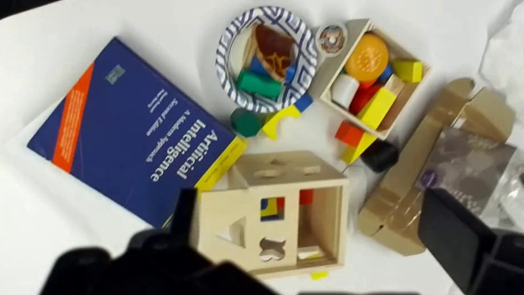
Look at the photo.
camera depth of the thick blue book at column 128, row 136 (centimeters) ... 57
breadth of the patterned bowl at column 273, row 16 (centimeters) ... 15
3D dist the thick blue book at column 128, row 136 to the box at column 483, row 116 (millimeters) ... 550
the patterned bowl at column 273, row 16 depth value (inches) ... 23
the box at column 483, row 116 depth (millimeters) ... 656
